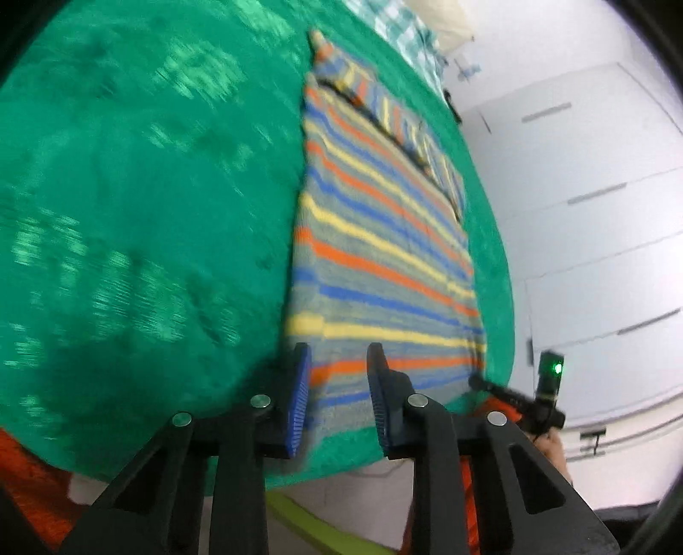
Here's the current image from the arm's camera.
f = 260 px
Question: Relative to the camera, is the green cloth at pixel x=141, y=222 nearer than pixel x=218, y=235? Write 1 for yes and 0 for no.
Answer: 1

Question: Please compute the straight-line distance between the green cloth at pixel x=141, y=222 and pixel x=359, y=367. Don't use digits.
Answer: Seventeen centimetres

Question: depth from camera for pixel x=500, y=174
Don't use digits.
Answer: One hundred forty-one centimetres

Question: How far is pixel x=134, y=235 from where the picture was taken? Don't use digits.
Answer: Ten centimetres

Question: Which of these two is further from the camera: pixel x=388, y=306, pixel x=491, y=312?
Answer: Pixel x=491, y=312

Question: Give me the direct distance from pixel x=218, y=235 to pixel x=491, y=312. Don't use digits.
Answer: Fifty-nine centimetres

